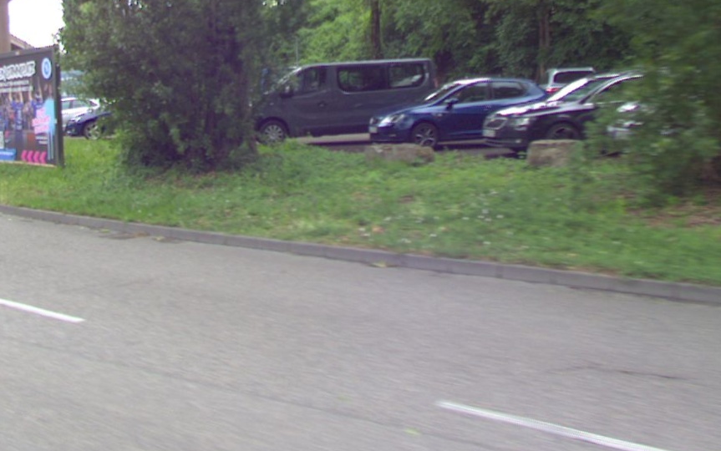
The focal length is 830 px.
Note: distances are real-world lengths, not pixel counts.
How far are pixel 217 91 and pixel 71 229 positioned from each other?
16.1ft

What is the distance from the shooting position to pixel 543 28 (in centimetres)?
3724

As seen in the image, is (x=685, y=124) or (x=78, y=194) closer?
(x=685, y=124)

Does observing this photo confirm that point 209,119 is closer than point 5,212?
No

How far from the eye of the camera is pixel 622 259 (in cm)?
808

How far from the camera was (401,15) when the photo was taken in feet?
136

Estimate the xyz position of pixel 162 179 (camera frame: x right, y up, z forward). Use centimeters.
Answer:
(-353, 76, 1462)

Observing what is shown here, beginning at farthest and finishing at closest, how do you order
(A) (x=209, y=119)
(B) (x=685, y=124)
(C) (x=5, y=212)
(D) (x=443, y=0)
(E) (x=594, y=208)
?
(D) (x=443, y=0), (A) (x=209, y=119), (C) (x=5, y=212), (B) (x=685, y=124), (E) (x=594, y=208)

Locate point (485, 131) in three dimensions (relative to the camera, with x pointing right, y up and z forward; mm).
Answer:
(2259, 1706, 15969)

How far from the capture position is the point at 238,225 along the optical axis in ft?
34.2

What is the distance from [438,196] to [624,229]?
2.85 m

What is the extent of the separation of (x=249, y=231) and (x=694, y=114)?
16.9 ft

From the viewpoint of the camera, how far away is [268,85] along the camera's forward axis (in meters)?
14.7

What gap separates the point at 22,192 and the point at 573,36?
2697 cm

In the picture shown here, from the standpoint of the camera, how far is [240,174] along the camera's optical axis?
1413cm

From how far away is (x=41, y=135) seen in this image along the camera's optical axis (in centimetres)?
1813

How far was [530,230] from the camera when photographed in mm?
9256

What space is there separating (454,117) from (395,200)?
6936mm

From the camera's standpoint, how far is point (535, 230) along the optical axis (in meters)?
9.19

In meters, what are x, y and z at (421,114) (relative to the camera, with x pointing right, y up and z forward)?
(1.20, 2.21, 17.37)

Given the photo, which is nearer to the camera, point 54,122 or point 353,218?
point 353,218

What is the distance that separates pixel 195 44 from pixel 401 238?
279 inches

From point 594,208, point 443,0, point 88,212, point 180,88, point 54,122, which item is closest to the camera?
point 594,208
